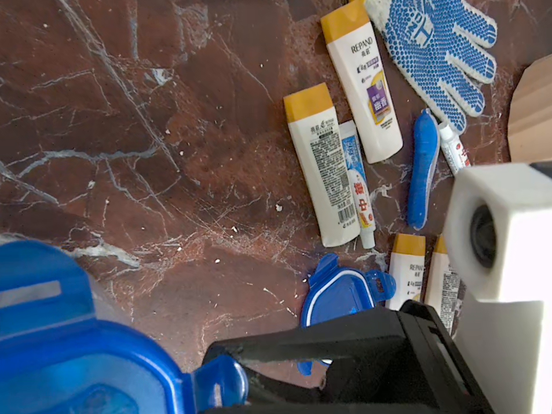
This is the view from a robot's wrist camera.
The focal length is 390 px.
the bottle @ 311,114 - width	3.4 cm
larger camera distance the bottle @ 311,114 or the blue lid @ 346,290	the blue lid
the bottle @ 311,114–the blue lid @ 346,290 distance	15.4 cm
